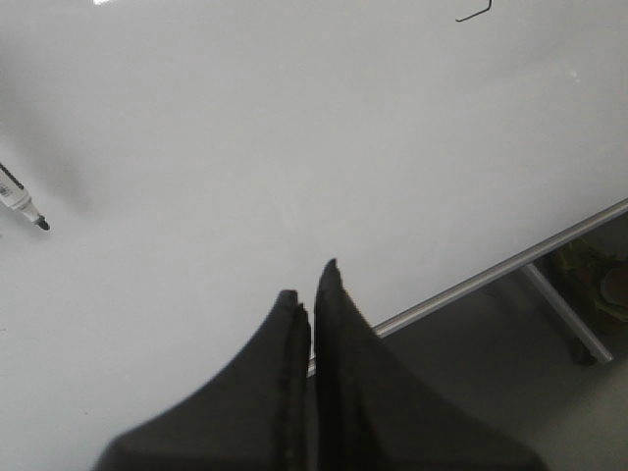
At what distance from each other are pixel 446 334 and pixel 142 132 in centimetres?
97.4

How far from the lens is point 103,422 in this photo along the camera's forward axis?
396mm

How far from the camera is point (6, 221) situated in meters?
0.315

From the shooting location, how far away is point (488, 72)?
0.434 meters

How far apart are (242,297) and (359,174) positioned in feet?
0.478

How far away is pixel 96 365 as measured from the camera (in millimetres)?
376

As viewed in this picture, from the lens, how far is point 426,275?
489mm

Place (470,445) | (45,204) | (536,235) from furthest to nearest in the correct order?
(536,235), (45,204), (470,445)

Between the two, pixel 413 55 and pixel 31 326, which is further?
pixel 413 55

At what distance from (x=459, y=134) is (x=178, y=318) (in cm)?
29.6

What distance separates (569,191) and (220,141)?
39.2cm

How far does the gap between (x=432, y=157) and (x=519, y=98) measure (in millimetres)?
105

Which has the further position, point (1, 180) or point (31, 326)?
point (31, 326)

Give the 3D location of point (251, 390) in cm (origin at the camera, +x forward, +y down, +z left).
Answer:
(7.4, 2.7, 1.0)

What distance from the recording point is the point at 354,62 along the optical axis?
37.8 cm

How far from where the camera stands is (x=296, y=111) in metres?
0.372

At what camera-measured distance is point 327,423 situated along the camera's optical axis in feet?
0.287

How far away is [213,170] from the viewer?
36.0cm

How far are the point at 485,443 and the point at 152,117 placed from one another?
31.4 centimetres

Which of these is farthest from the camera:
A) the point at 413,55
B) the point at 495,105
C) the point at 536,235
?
the point at 536,235

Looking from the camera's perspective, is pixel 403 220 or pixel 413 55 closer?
pixel 413 55

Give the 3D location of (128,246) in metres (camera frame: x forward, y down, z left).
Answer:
(0.354, 0.024, 0.137)

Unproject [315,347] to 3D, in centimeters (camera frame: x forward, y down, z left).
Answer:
(11.6, 3.2, 0.0)
